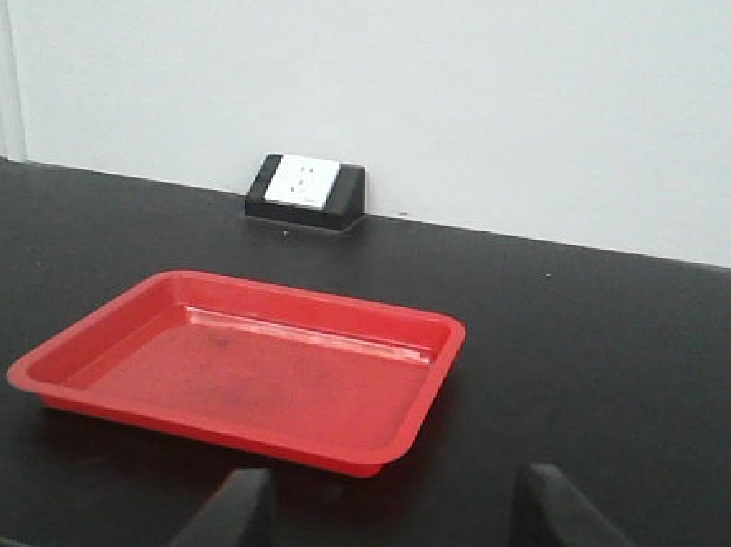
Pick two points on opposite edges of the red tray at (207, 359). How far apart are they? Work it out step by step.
True size ≈ 33.2 cm
Edges: (59, 332), (432, 401)
Size in the image = √((432 - 59)² + (401 - 332)²) = 379 px
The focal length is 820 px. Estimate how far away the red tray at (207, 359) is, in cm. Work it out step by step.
Distance = focal length × true size / size in the image = 820 × 33.2 / 379 = 71.8 cm
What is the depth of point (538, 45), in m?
1.02
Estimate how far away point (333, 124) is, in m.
1.14
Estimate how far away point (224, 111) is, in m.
1.18
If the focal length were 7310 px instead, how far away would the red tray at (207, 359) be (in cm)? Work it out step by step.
Distance = focal length × true size / size in the image = 7310 × 33.2 / 379 = 640.3 cm
